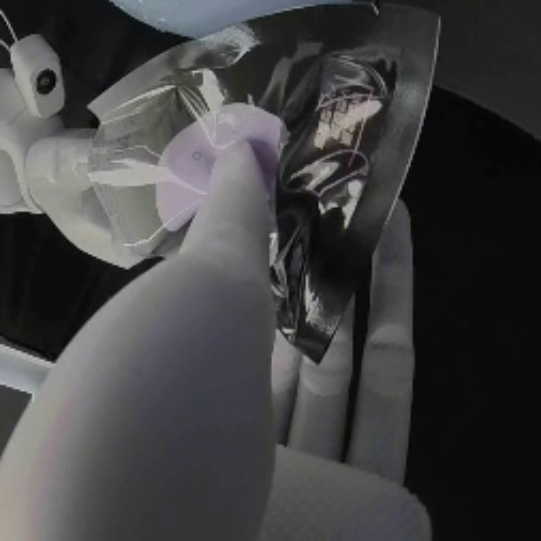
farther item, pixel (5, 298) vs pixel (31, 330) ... Pixel (31, 330)
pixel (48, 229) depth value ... 1.044 meters
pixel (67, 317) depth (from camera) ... 1.315 meters
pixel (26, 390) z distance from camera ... 1.156 meters
